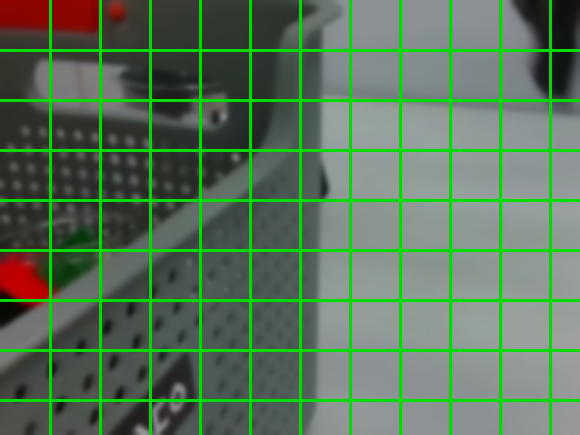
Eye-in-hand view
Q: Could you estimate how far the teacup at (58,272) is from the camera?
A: approx. 36 centimeters
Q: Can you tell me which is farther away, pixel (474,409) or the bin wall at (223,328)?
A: pixel (474,409)
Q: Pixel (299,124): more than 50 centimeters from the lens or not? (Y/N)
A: N
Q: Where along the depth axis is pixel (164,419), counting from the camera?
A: approx. 24 centimeters
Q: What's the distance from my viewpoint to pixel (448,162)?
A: approx. 70 centimeters
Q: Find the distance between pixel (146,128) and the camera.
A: approx. 41 centimeters
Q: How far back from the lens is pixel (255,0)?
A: approx. 35 centimeters
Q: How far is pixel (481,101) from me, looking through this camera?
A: approx. 85 centimeters
